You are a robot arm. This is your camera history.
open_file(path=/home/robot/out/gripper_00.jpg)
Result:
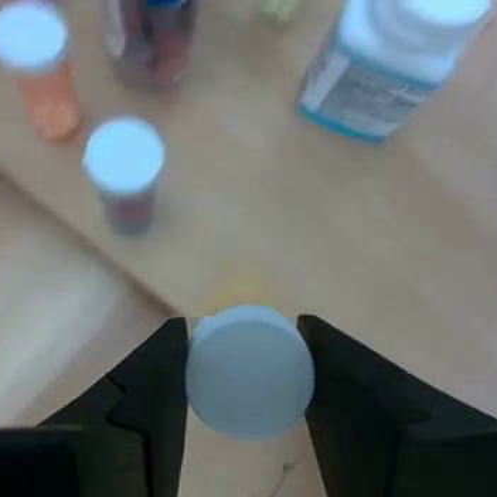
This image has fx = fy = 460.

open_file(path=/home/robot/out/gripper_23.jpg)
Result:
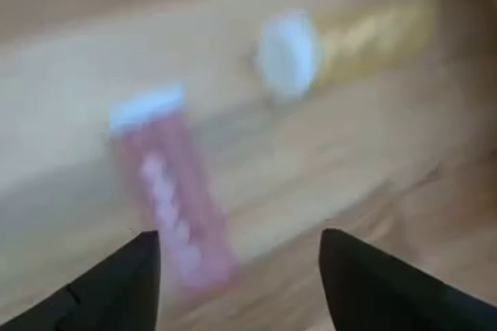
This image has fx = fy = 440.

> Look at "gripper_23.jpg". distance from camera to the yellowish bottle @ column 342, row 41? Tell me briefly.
About 17.3 cm.
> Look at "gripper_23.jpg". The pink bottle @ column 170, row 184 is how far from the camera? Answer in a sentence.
Its depth is about 15.4 cm.
